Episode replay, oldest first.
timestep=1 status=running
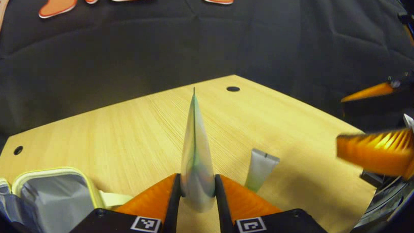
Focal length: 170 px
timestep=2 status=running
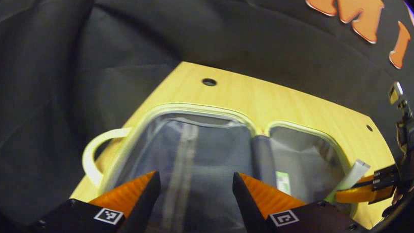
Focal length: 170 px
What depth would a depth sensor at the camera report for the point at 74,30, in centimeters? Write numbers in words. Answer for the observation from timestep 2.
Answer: thirty-eight centimetres
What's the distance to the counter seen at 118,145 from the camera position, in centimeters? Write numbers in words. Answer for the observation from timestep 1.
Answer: thirty-five centimetres
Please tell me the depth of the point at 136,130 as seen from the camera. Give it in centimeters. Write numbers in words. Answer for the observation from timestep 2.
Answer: twenty-six centimetres
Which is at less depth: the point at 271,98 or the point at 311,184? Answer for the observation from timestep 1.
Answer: the point at 311,184
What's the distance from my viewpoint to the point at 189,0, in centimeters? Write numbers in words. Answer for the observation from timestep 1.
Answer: forty-one centimetres
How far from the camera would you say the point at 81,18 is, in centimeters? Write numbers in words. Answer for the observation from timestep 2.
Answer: thirty-seven centimetres
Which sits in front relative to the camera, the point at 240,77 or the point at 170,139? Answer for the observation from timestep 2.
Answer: the point at 170,139
